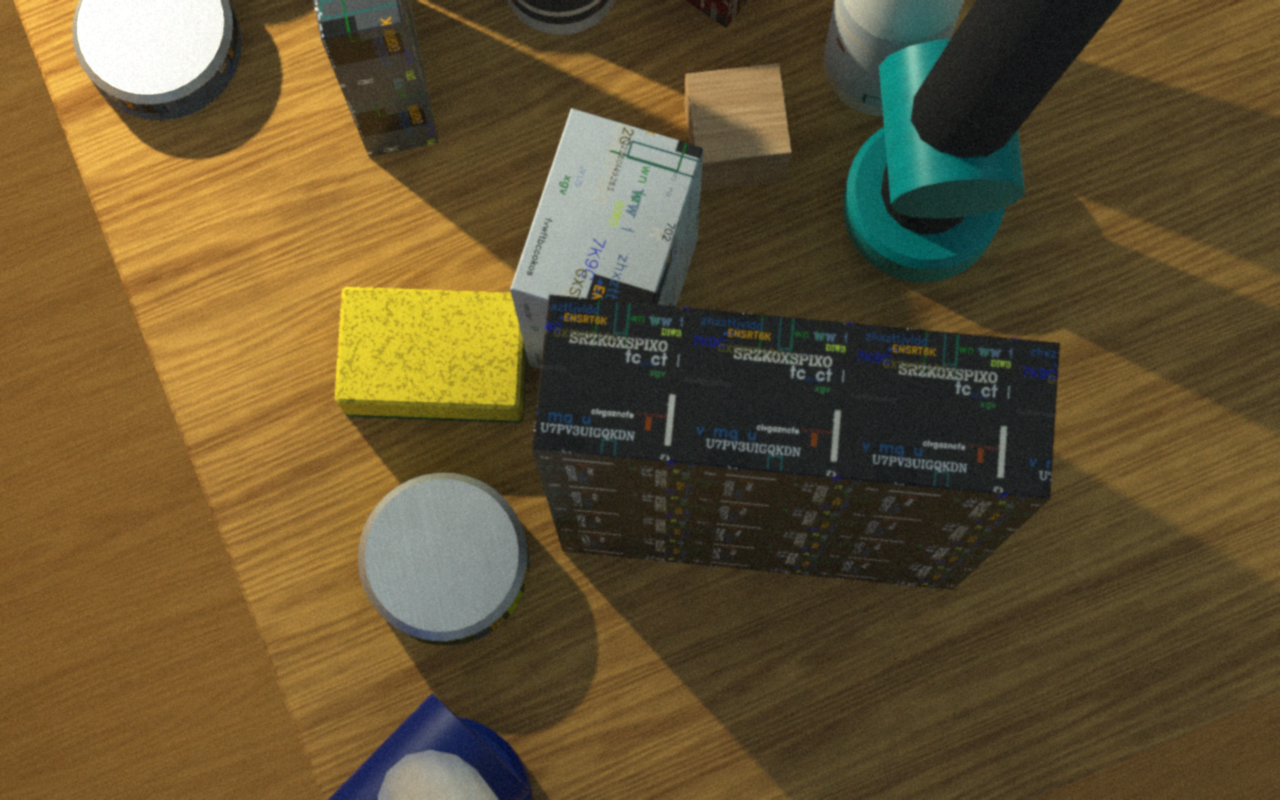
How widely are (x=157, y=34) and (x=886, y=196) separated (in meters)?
0.392

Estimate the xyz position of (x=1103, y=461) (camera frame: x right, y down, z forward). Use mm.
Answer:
(241, 32, 1162)

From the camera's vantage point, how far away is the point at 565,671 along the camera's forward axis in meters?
1.142

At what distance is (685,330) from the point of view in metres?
0.878

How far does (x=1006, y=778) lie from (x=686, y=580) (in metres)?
0.190

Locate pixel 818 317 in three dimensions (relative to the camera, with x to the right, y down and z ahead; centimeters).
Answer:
(9.4, -4.3, 117.9)

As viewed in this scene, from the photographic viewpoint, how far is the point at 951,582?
3.679 feet

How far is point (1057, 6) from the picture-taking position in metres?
0.856

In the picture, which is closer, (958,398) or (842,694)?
(958,398)

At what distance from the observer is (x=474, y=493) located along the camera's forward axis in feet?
3.693

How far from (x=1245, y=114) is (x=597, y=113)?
0.348m

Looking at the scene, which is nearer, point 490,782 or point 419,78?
point 490,782

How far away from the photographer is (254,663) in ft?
5.916

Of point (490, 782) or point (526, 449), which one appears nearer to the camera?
point (490, 782)

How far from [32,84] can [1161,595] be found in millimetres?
1152

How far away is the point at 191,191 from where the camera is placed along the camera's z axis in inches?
47.08

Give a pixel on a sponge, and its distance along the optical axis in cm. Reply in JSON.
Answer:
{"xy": [430, 355], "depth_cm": 113.7}

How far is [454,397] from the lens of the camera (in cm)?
113.3
